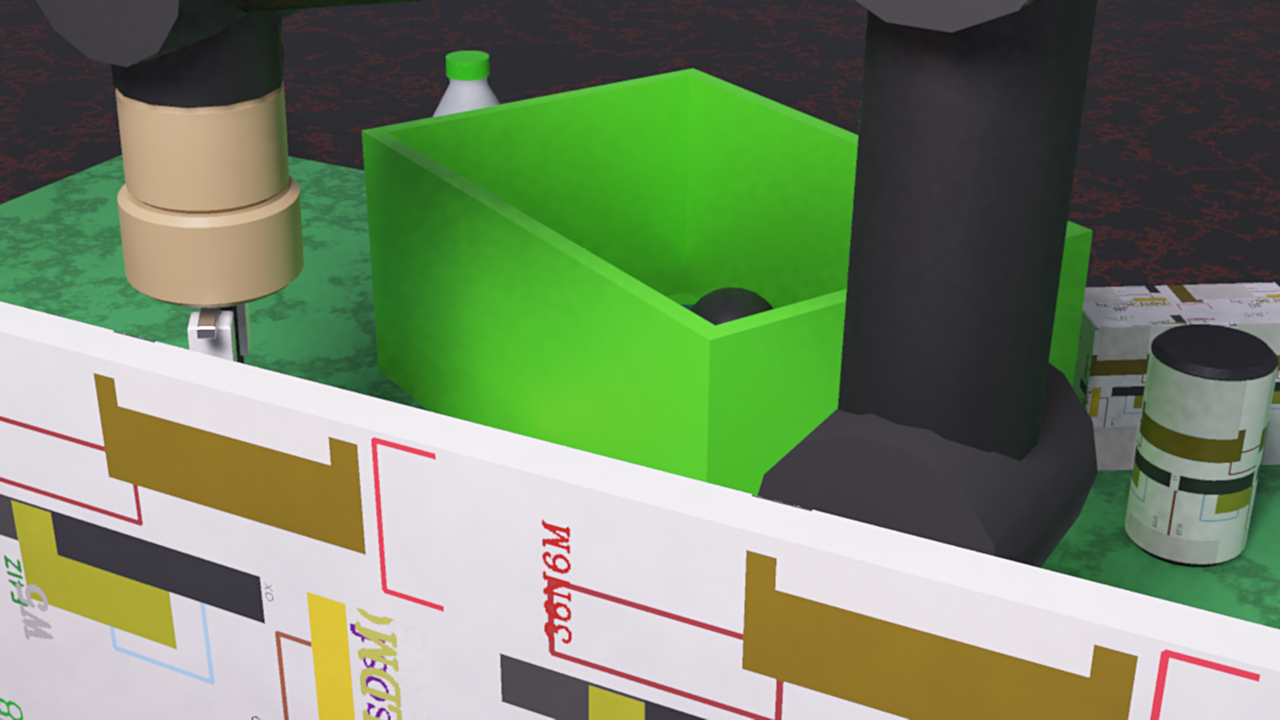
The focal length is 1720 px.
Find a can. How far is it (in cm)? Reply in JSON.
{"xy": [1200, 444], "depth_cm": 91.8}
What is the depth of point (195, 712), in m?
0.681
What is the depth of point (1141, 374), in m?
1.023
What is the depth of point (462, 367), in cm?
106.0
